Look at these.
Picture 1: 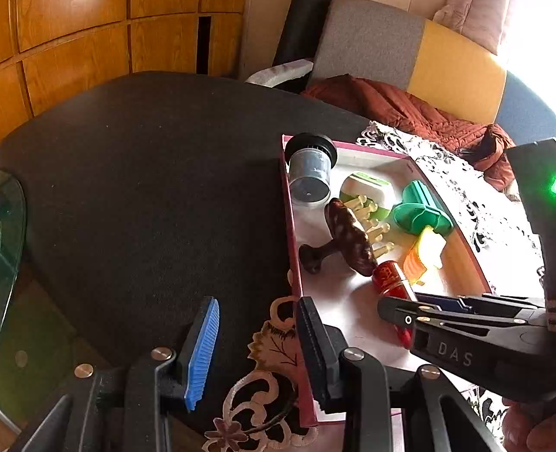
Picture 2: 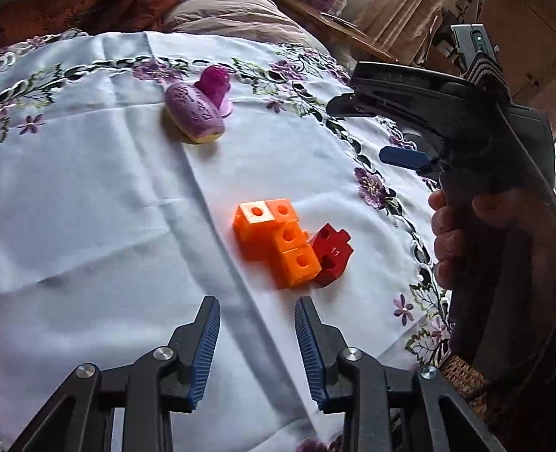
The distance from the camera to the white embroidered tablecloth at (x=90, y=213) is 139 mm.
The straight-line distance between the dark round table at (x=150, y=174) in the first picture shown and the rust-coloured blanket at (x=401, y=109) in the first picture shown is 704 mm.
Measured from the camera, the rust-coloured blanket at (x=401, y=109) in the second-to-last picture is 668 mm away.
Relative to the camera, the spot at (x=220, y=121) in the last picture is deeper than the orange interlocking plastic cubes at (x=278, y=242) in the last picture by 37 mm.
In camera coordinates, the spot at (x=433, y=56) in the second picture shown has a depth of 1417 mm.
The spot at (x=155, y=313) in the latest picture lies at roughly 131 mm from the camera.
